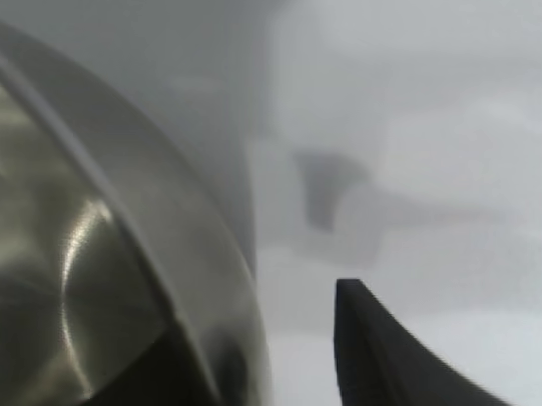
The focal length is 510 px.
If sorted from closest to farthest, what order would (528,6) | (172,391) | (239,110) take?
(172,391) < (528,6) < (239,110)

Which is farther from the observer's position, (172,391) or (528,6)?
(528,6)

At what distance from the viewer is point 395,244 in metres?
0.15

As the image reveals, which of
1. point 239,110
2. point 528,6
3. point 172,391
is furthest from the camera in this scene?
point 239,110

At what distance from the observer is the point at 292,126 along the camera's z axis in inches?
5.94

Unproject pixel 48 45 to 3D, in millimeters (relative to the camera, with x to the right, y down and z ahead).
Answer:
(-70, -50, 163)

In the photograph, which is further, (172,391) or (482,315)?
(482,315)

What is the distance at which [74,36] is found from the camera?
161 millimetres

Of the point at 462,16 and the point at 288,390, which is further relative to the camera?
the point at 288,390

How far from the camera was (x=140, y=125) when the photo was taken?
16.2cm

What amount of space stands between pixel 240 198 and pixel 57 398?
0.299 ft

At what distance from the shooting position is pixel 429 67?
0.455 ft

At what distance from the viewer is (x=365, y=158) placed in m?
0.15

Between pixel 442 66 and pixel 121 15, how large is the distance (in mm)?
97

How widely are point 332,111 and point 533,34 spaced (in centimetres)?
5.4

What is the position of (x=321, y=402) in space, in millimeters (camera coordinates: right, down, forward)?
(15, 61, 161)

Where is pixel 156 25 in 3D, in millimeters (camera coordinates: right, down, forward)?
(-35, -55, 157)

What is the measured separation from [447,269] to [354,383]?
0.165 ft

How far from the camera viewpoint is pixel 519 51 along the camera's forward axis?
132 mm

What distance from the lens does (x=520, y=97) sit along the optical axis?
134 millimetres

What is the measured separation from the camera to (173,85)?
158mm

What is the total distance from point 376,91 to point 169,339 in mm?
89

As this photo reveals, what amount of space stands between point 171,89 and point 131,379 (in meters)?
0.10
